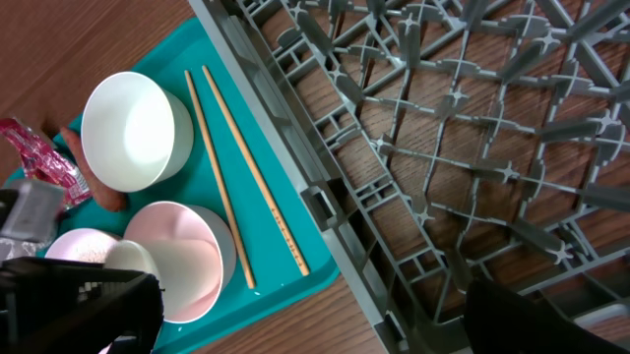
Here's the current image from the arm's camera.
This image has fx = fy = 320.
**Question:** What is the projected distance from the fingertips to the bowl near 136,124 along the approach direction?
1: 269 millimeters 2: 134 millimeters
**Answer:** 1

**Question:** I need to line up with the bowl near 136,124. How far sideways?
1: 196 millimeters right 2: 196 millimeters left
**Answer:** 2

